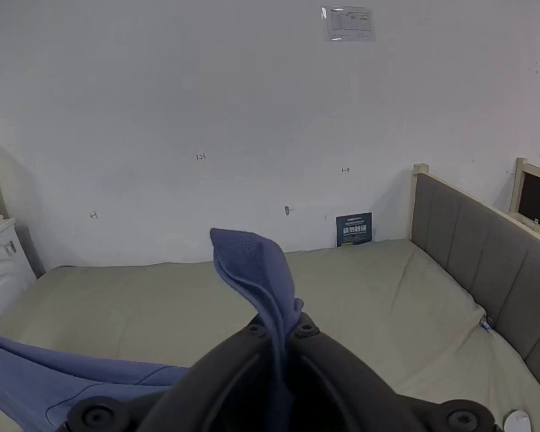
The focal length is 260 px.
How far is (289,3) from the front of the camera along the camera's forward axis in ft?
2.62

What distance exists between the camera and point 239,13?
81.5 centimetres

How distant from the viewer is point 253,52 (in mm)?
882

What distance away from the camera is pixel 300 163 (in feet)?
3.47

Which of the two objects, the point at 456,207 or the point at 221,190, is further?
the point at 221,190

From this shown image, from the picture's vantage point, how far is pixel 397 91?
3.057 feet

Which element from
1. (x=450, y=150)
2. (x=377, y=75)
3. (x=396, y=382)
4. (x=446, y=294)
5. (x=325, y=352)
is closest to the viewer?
(x=325, y=352)

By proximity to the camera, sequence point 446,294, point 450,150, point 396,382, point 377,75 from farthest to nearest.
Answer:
point 450,150, point 377,75, point 446,294, point 396,382

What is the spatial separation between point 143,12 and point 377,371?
1.50 m

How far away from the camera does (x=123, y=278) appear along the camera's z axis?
41.94 inches

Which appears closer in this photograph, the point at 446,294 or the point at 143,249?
the point at 446,294

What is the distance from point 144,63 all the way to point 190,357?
1096 mm

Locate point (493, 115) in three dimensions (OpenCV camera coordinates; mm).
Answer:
(1159, -521, 942)

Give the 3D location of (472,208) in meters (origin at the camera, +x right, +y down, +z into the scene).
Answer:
(0.627, -0.016, 0.641)

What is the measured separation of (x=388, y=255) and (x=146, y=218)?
3.575ft

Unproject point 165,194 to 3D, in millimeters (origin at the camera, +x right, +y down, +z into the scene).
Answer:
(-466, -93, 1098)

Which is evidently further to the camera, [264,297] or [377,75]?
[377,75]

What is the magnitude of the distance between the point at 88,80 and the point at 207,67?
581mm

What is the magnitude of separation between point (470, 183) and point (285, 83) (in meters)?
1.07

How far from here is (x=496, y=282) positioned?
1.708ft

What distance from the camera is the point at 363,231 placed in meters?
1.18

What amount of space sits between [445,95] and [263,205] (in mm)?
997

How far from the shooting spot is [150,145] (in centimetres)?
101.5
